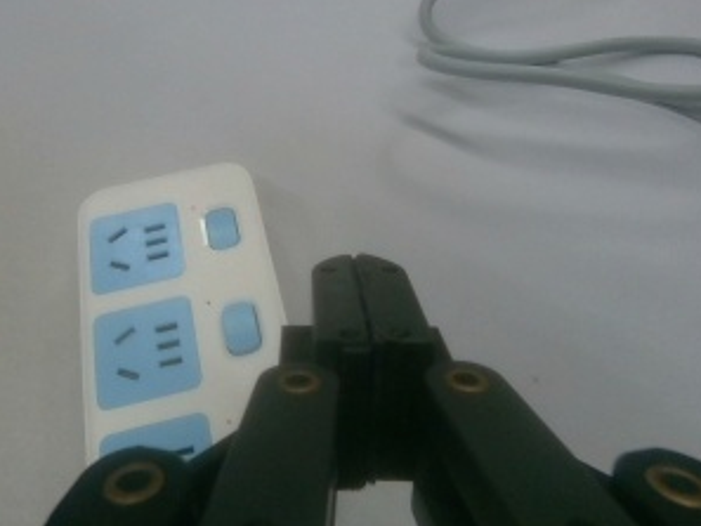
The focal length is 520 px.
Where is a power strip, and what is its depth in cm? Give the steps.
Location: (182, 312)
Edge pixels: (82, 316), (282, 306)
Size in the image = √((282 − 82)² + (316 − 306)²) = 200 px
True size ≈ 7.0 cm
Distance from the camera = focal length × true size ÷ size in the image = 520 × 7.0 ÷ 200 = 18.2 cm
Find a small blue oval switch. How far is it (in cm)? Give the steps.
Location: (241, 329)
Edge pixels: (236, 305), (246, 351)
Size in the image = √((246 − 236)² + (351 − 305)²) = 47 px
True size ≈ 1.7 cm
Distance from the camera = focal length × true size ÷ size in the image = 520 × 1.7 ÷ 47 = 18.8 cm
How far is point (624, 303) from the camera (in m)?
0.207
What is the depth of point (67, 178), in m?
0.245
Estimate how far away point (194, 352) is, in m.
0.171
